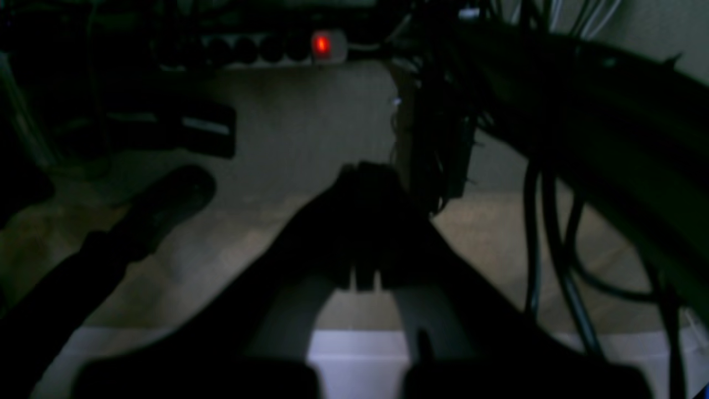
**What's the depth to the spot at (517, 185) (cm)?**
75.9 centimeters

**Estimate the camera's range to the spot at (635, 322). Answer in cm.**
106.5 centimeters

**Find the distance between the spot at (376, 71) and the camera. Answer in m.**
0.587 meters

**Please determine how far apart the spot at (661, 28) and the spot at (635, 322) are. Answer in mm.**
1009 millimeters

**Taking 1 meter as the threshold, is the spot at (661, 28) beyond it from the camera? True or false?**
false

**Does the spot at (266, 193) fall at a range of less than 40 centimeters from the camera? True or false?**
false

